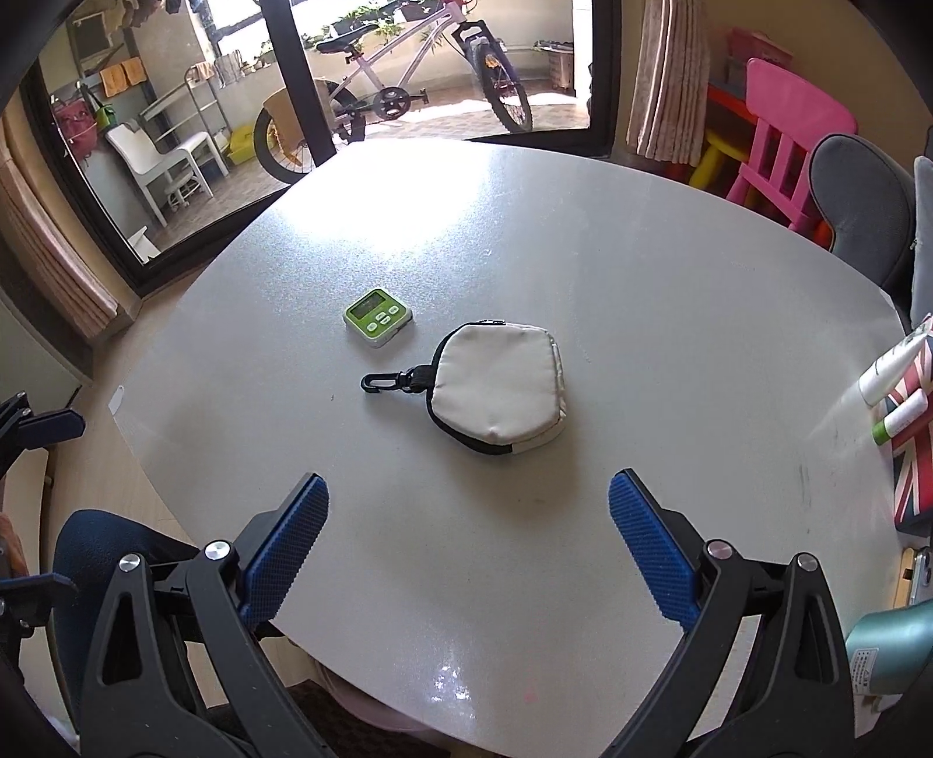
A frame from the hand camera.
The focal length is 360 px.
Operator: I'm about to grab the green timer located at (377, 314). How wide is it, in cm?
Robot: Something like 3.7 cm.
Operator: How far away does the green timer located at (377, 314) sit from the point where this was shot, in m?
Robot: 0.251 m.
